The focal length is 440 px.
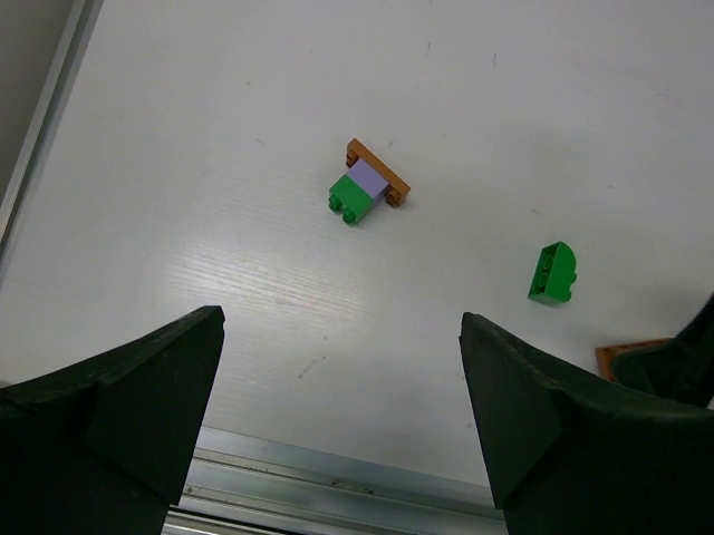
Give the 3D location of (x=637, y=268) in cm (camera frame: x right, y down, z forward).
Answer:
(25.1, -0.3, 38.8)

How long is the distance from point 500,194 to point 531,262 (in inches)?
2.62

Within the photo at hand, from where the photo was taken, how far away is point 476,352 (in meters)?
0.128

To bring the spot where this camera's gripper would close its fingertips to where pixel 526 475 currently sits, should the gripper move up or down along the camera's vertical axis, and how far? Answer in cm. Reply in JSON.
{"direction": "down", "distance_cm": 2.6}

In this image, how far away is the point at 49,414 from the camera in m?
0.067

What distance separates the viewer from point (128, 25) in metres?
0.397

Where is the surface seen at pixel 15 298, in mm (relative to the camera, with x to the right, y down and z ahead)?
(-280, 22, 355)

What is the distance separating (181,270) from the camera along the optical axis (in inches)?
14.40

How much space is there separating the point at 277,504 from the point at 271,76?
1.208 feet

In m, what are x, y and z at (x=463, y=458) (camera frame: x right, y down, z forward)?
(0.087, 0.153, 0.356)

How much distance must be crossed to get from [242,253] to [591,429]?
33.5cm

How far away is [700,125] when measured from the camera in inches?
16.31

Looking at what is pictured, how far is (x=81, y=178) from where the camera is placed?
1.223 ft

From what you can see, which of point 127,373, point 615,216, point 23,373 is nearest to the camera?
point 127,373

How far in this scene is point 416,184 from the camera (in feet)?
1.276

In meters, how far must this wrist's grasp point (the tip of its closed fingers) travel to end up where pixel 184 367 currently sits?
0.052

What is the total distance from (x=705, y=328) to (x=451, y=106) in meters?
0.272

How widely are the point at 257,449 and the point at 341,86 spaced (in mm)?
323

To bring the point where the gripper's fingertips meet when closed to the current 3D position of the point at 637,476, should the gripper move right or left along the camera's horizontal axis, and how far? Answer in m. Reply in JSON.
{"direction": "right", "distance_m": 0.043}

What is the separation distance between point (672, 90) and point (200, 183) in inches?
17.83

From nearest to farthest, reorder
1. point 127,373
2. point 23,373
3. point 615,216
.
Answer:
point 127,373 → point 23,373 → point 615,216

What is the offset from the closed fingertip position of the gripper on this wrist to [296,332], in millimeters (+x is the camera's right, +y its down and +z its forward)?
(-44, 34, 214)

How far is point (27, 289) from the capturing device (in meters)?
0.357

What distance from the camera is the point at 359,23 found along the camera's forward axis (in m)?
0.411

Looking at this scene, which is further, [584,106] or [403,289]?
[584,106]
